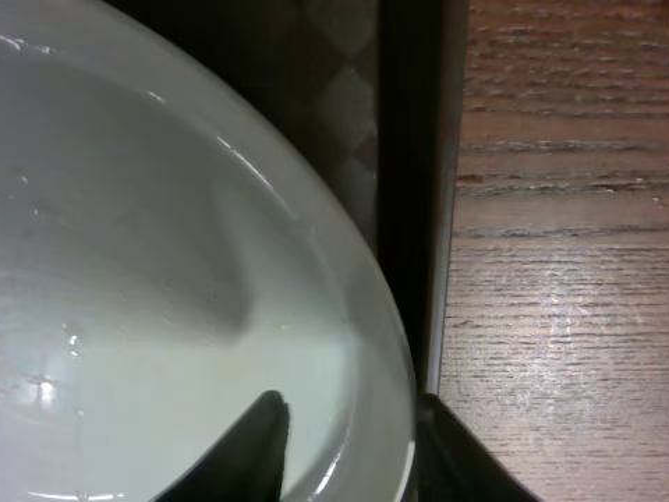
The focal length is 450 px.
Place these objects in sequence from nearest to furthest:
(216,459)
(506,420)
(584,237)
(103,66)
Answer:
1. (216,459)
2. (103,66)
3. (584,237)
4. (506,420)

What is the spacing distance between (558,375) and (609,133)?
0.066 m

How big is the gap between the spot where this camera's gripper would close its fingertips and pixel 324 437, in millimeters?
23

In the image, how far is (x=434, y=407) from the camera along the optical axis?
0.272 ft

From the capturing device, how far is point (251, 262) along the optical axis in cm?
10.0

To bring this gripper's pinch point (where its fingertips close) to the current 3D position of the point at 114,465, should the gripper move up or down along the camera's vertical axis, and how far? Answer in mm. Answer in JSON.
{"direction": "down", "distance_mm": 23}

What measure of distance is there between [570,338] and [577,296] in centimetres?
1.3

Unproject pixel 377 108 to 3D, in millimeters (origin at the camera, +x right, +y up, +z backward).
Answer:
(9, 30, -96)

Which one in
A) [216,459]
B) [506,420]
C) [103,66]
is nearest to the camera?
[216,459]

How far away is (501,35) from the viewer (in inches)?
3.59

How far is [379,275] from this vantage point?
9.9cm

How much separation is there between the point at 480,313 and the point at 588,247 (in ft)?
0.101

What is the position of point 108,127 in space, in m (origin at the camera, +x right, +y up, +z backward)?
(-0.045, 0.024, -0.090)

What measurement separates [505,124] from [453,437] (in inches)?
2.63

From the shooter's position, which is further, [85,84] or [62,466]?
[62,466]

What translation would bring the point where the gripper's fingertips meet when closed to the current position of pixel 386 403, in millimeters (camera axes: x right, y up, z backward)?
(10, -1, -9)

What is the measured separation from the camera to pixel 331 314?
10.3 centimetres

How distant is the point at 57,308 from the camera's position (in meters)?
0.106

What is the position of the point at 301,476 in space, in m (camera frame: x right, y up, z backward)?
(-0.008, -0.059, -0.119)

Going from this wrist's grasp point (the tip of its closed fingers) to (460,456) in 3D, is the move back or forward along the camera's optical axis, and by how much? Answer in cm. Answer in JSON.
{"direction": "back", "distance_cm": 2.9}

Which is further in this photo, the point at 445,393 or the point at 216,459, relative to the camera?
the point at 445,393

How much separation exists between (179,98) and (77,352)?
0.217ft

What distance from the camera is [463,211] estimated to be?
10.6 centimetres

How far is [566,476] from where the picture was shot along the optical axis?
0.138 metres

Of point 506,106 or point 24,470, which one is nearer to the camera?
point 506,106

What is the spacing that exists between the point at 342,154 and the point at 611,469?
0.128 metres

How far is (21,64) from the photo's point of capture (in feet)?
0.284
